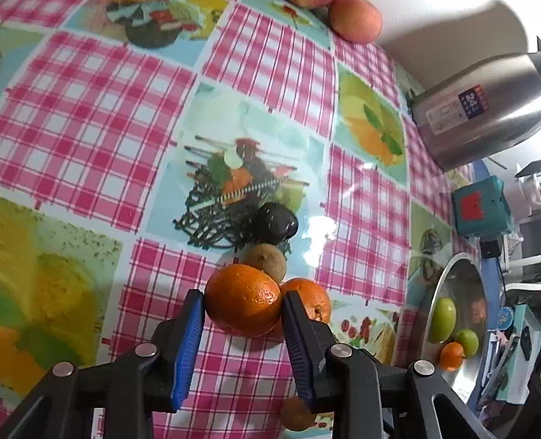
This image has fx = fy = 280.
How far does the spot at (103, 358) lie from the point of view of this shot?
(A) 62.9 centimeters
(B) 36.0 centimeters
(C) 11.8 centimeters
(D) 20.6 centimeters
C
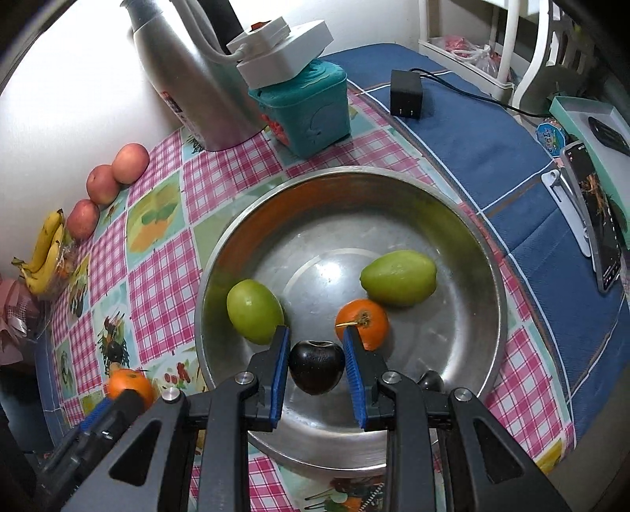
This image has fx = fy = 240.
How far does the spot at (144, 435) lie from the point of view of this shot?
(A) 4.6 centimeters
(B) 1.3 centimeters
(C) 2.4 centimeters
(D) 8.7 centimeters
A
